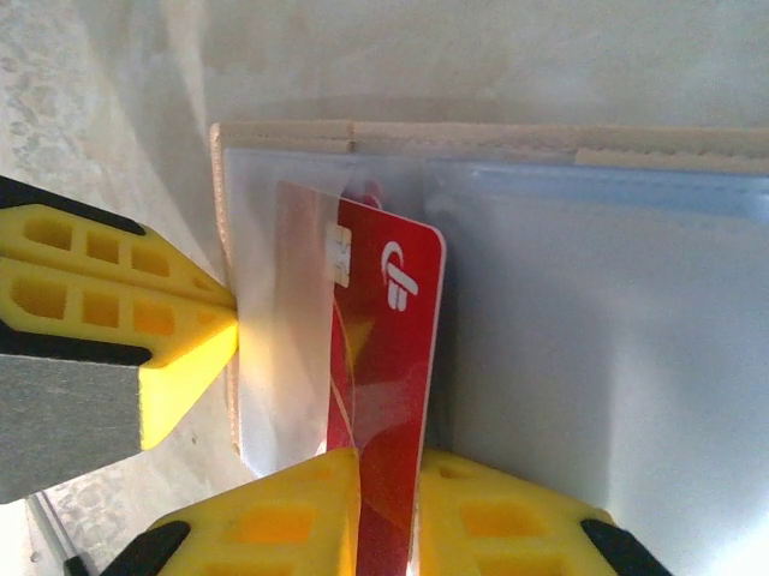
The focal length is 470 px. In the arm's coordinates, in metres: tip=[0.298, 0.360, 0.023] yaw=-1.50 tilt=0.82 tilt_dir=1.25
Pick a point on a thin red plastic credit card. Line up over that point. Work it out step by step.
Thin red plastic credit card: at (385, 300)
Where the gripper would land: (387, 471)
Offset right in the image ~ 0.007 m
Offset up in the image ~ 0.036 m
Image right, in the arm's axes = (cos(yaw), sin(yaw)) = (cos(-1.50), sin(-1.50)) = (0.071, -0.997)
Image up, in the arm's axes = (-sin(yaw), cos(yaw)) = (0.997, 0.071)
Move = offset right * image right + offset up * image up = 0.007 * (0.071, -0.997) + 0.036 * (0.997, 0.071) = (0.036, -0.004) m
Goal = tip + move = (0.298, 0.360) + (0.036, -0.004) = (0.334, 0.356) m
Distance to move = sqrt(0.036**2 + (-0.004)**2) = 0.036 m
Lined up to begin with (within 0.02 m)? 0.036 >= 0.02, so no
